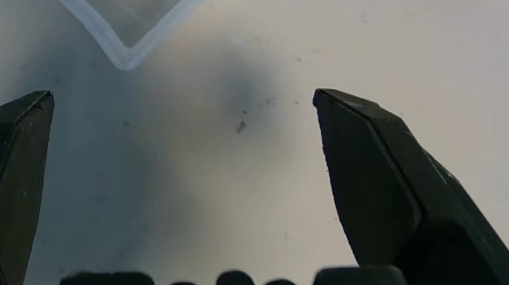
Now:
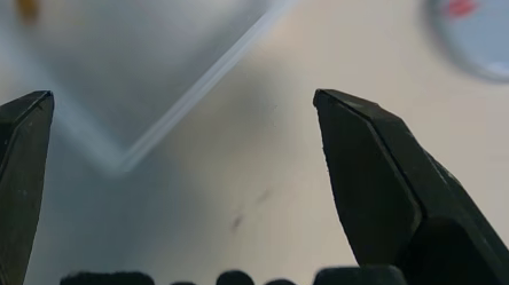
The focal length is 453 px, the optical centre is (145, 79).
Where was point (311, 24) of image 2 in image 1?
out of view
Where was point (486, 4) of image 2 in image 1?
out of view
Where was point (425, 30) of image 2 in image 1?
out of view
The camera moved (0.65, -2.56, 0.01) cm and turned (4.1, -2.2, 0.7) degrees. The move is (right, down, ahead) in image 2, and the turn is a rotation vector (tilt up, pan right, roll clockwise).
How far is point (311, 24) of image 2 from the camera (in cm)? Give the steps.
Match in image 1: out of view, so can't triangulate
Depth ≈ 19.6 cm
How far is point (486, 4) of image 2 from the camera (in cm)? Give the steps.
Match in image 1: out of view, so can't triangulate
Depth ≈ 19.0 cm
